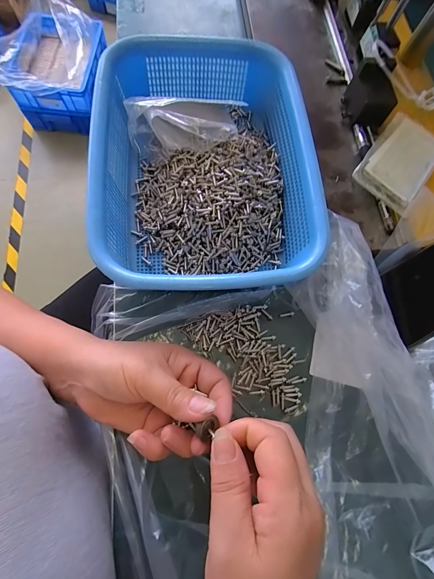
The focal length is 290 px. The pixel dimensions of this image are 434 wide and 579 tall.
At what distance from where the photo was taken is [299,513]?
0.152 m

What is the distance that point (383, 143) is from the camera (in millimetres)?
337

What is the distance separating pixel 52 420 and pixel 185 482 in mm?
117

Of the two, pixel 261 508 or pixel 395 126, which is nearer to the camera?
pixel 261 508

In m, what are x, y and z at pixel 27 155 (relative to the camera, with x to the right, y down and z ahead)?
(-0.846, -0.598, 1.279)

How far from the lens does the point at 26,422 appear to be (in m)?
0.195

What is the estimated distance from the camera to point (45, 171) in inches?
47.89

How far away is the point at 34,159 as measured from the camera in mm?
1268

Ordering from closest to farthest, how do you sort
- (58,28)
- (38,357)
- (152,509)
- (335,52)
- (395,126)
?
(152,509), (38,357), (395,126), (335,52), (58,28)

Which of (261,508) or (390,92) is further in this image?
(390,92)

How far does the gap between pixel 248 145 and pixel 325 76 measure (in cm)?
17.6

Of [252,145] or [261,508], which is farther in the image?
[252,145]

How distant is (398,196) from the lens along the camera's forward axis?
0.313m

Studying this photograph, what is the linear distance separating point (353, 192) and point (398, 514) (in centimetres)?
31.6

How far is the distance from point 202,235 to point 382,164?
22.0 centimetres

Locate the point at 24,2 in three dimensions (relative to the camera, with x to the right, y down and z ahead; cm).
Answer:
(-101.8, -151.6, 151.6)

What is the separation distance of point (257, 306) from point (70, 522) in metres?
0.222

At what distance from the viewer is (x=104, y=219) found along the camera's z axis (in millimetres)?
250

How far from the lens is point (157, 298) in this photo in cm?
29.1

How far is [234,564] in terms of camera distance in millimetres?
146

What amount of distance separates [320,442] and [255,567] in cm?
14.1

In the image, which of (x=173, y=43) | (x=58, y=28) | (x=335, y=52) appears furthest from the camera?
(x=58, y=28)

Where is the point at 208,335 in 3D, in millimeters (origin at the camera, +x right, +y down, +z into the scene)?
(-9, 46, 286)
